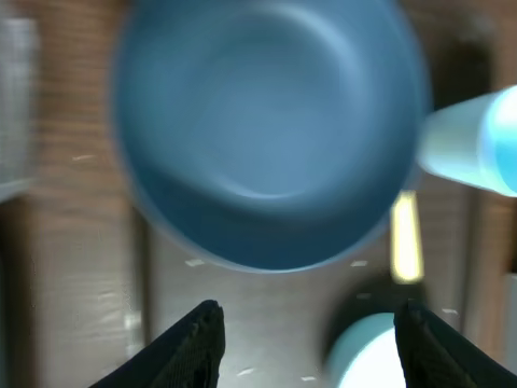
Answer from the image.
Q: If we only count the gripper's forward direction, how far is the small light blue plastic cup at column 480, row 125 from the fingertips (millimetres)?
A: 153 mm
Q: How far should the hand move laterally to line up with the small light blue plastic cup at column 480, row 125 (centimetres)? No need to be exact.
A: right: 11 cm
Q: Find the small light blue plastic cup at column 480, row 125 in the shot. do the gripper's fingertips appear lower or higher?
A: lower
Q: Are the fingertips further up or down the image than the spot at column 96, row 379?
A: up
